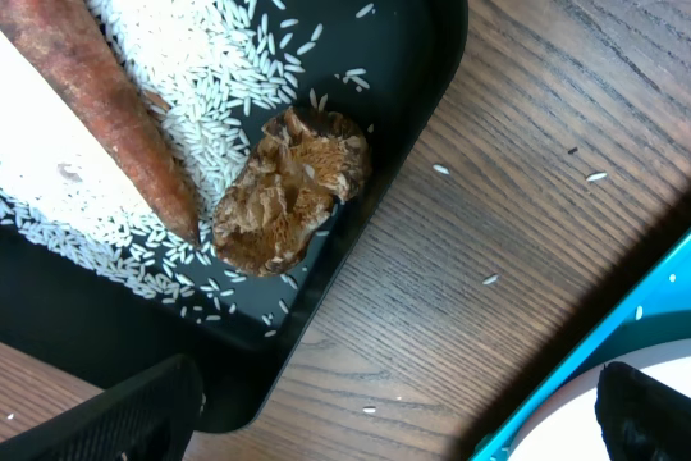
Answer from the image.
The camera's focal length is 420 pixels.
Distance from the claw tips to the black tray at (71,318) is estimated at 0.158 meters.
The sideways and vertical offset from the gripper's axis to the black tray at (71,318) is 0.138 meters left and 0.036 meters down.
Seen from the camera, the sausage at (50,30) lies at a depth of 0.127 meters.
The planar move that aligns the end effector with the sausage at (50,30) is 0.107 meters left and 0.072 meters up.
